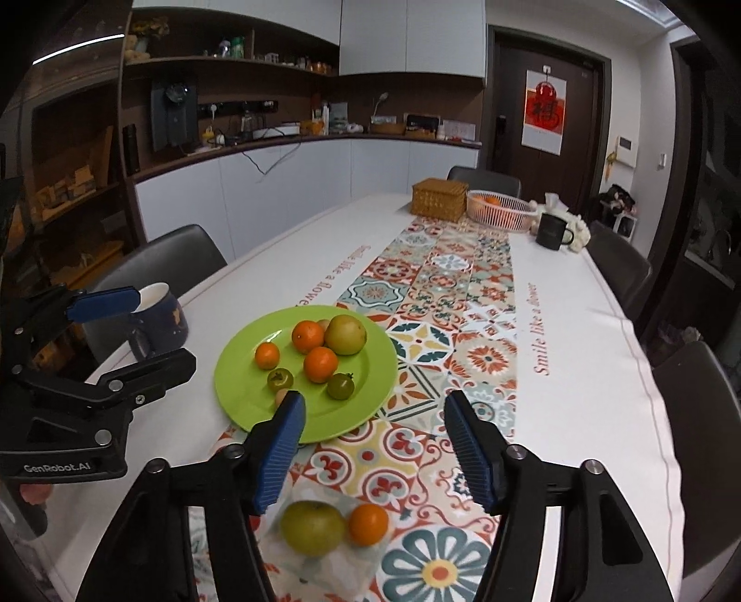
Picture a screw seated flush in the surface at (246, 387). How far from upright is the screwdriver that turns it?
20 deg
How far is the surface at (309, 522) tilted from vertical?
83 deg
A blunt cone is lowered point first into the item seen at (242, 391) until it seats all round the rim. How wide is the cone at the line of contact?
19.3cm
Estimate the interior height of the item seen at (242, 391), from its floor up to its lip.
1.6cm
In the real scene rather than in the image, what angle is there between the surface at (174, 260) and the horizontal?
55 deg
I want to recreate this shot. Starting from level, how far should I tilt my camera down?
34 deg
